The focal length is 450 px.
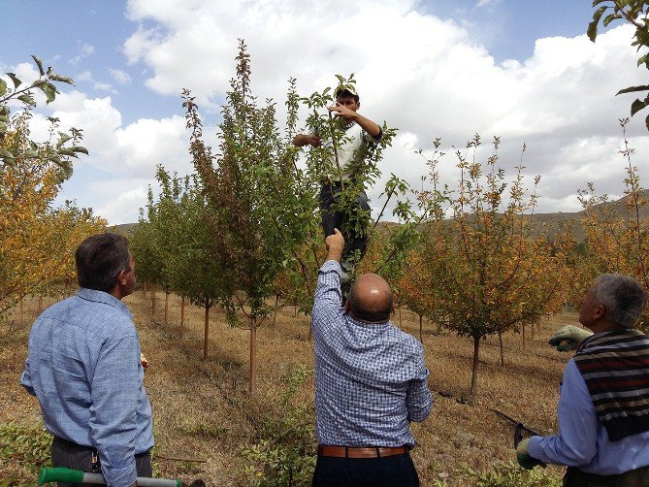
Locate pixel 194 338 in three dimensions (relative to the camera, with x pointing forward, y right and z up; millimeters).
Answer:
(19260, -5596, -4070)

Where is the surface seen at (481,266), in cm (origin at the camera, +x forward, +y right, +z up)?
(1098, 386, -56)

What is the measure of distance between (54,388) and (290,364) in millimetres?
12135

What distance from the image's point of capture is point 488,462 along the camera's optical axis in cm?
754

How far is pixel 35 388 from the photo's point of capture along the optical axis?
7.58 feet

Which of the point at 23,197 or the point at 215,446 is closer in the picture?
the point at 215,446

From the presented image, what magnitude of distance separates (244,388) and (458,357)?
1066 centimetres

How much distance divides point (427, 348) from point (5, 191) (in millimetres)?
17166

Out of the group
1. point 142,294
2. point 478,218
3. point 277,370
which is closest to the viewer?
point 478,218

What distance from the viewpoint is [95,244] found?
92.1 inches

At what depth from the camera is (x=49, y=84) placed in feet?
7.72

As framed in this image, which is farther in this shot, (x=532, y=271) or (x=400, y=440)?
(x=532, y=271)

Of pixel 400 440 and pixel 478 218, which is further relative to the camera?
pixel 478 218

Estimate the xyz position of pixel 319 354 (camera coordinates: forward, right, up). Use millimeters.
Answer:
(2549, -28, -632)

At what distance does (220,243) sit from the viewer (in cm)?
952

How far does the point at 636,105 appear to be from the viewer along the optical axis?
166cm

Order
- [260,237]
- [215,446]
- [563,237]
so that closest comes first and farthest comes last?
[215,446] < [260,237] < [563,237]

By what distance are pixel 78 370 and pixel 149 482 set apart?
0.70 meters

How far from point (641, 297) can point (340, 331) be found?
1636 mm

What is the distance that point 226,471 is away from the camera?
6417 millimetres

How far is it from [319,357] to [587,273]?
20926 millimetres

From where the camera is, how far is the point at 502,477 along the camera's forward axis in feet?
16.1

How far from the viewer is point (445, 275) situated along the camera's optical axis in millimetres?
11527
